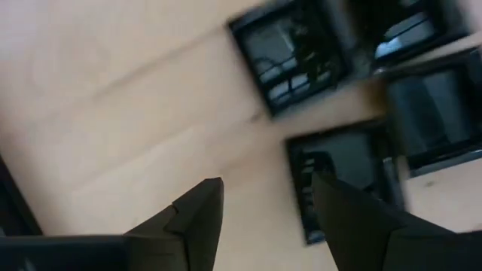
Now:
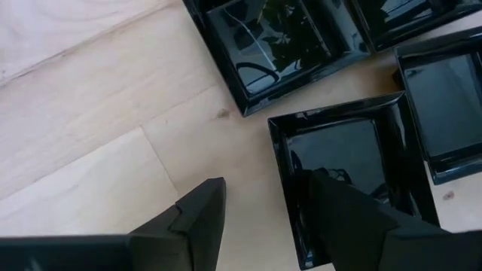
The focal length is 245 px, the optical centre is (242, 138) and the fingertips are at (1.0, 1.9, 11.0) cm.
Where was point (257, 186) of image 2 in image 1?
[271, 180]
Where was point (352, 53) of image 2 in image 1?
[354, 76]
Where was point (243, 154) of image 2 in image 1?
[268, 150]
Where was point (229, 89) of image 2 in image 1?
[262, 97]
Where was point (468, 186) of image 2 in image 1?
[446, 177]
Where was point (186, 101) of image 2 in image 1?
[228, 107]
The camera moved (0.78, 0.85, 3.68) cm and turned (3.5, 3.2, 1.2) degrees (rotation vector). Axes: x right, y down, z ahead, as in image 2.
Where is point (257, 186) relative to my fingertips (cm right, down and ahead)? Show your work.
Same point in image 1: (271, 180)
Lens distortion: small
Without the rotation = (271, 180) rotated by (-3.5, -3.2, -1.2) degrees = (259, 195)
Shift in y = 195 - 186 = 9 px, too small to triangulate
Depth by eye ≈ 11.3 cm
Right of the camera = (x - centre x) * depth / focal length = (257 - 242) * 11.3 / 245 = 0.7 cm
Down from the camera = (y - centre y) * depth / focal length = (186 - 138) * 11.3 / 245 = 2.2 cm
Offset = (right, down, depth) - fingertips = (0.7, 2.2, 11.3) - (1.0, 1.9, 11.0) = (-0.3, 0.3, 0.3) cm
Between the fingers? yes
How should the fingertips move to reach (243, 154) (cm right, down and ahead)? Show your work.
Same point in image 1: (268, 150)
Lens distortion: small
Without the rotation = (268, 150) rotated by (-3.5, -3.2, -1.2) degrees = (255, 165)
Shift in x = 255 - 243 = 12 px
Pixels from centre = 255 - 242 = 13 px
Depth = (focal length * move right - pixels from centre * move ahead) / shift = (245 * 0.78 - 13 * 3.68) / 12 = (191.1 - 47.84) / 12 = 143.26 / 12 = 11.9 cm
Right of the camera = (x - centre x) * depth / focal length = (243 - 242) * 11.9 / 245 = 0.0 cm
Down from the camera = (y - centre y) * depth / focal length = (154 - 138) * 11.9 / 245 = 0.8 cm
Offset = (right, down, depth) - fingertips = (0.0, 0.8, 11.9) - (1.0, 1.9, 11.0) = (-1.0, -1.1, 0.9) cm
Between the fingers? maybe
